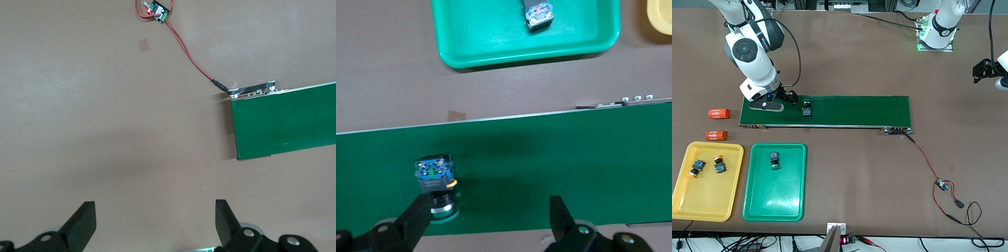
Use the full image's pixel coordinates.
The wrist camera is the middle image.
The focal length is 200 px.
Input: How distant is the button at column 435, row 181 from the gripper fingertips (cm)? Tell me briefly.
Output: The straight-line distance between the gripper tips and the button at column 435, row 181 is 9.4cm.
